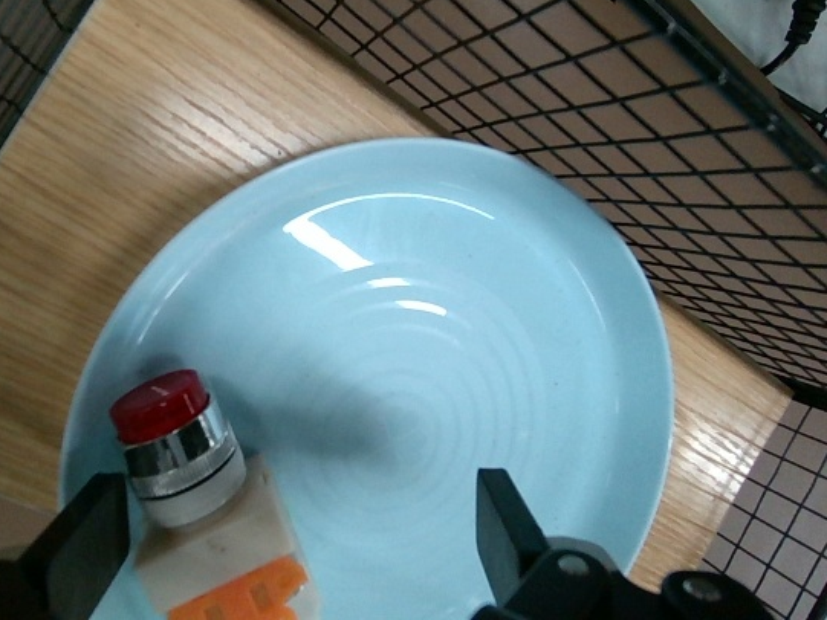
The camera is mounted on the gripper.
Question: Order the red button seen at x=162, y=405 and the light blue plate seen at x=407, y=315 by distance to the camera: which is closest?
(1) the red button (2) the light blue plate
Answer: (1)

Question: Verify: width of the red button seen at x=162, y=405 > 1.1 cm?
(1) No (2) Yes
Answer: (2)

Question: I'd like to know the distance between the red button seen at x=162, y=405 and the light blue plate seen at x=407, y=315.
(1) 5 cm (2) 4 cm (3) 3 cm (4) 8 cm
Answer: (4)

